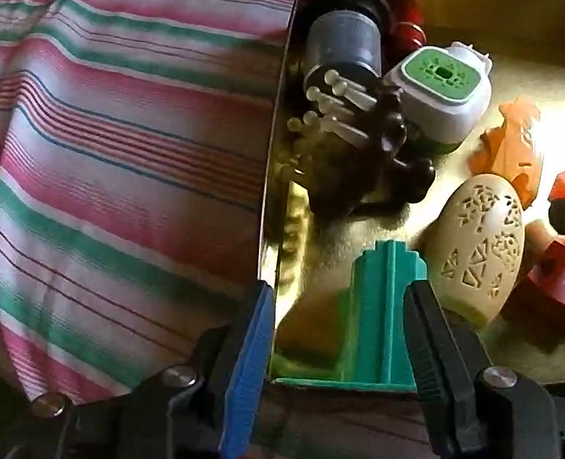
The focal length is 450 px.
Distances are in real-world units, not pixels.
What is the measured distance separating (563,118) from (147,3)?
0.343 metres

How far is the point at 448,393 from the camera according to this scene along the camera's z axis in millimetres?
73

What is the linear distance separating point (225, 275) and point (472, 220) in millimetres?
111

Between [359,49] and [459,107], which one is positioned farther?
[359,49]

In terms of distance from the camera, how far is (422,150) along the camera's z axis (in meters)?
0.205

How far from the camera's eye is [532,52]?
11.40 inches

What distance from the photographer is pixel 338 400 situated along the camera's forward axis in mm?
173

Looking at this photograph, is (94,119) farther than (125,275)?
Yes

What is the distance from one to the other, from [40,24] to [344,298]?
0.329m

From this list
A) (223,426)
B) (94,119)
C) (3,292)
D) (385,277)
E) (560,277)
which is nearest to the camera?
(223,426)

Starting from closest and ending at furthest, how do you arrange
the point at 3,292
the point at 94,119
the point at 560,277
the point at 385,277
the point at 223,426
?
the point at 223,426 < the point at 385,277 < the point at 560,277 < the point at 3,292 < the point at 94,119

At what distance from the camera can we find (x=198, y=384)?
79 mm

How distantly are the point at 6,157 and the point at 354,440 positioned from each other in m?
0.238

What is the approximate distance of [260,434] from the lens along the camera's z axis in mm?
168

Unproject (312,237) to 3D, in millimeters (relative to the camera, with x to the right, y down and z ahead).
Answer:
(15, 4, 214)

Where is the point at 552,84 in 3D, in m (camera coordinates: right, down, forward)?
(0.197, -0.103, 0.271)

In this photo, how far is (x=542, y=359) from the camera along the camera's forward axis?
0.575 ft

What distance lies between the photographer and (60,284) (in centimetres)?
20.0

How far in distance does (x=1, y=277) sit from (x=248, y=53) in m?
0.213

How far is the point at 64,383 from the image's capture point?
182 mm

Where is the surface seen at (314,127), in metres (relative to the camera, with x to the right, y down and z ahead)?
(0.012, -0.039, 0.169)

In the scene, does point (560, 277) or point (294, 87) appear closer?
point (560, 277)

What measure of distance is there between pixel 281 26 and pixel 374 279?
0.749 ft
